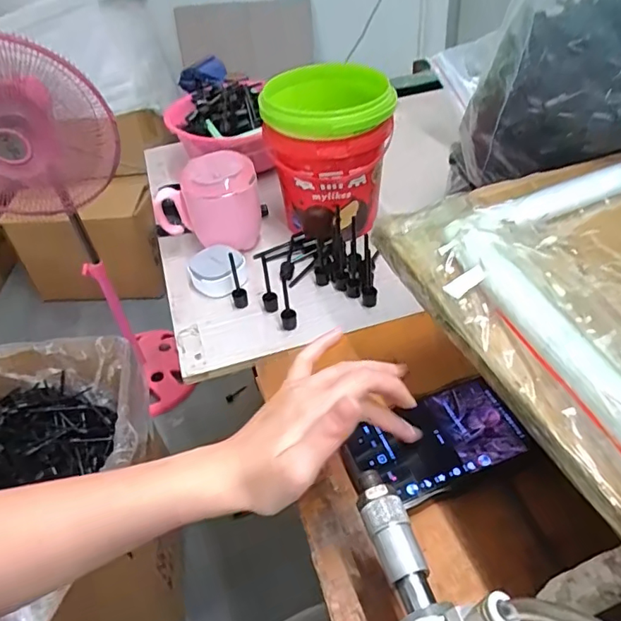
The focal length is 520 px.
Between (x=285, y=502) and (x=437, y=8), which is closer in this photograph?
(x=285, y=502)

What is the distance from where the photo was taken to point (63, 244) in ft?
4.908

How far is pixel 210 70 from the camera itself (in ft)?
2.692

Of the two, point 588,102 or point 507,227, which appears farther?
point 588,102

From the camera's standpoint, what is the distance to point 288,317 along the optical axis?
19.31 inches

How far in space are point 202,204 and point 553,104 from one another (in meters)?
0.331

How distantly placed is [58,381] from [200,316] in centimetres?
53.9

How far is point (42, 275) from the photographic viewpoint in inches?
63.14

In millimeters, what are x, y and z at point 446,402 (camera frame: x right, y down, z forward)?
(104, 71, 402)

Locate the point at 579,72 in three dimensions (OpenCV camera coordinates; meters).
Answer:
(0.194, -0.172, 0.378)

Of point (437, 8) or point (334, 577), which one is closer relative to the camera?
point (334, 577)

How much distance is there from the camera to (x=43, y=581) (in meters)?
0.303

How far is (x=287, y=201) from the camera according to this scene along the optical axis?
0.578m

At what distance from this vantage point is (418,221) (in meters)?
0.370

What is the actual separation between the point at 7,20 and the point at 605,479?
1643mm

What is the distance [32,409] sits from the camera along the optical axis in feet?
2.848

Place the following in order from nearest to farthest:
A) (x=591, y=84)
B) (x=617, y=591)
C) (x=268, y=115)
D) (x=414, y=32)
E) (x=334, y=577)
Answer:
(x=617, y=591) < (x=334, y=577) < (x=591, y=84) < (x=268, y=115) < (x=414, y=32)

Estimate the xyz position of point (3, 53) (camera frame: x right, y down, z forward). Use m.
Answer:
(-0.465, -0.389, 0.791)

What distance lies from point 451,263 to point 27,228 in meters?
1.456

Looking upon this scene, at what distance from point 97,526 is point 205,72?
2.298ft

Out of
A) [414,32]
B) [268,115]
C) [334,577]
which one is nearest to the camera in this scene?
[334,577]

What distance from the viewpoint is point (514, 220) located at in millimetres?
337

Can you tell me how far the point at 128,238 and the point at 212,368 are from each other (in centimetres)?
111.0
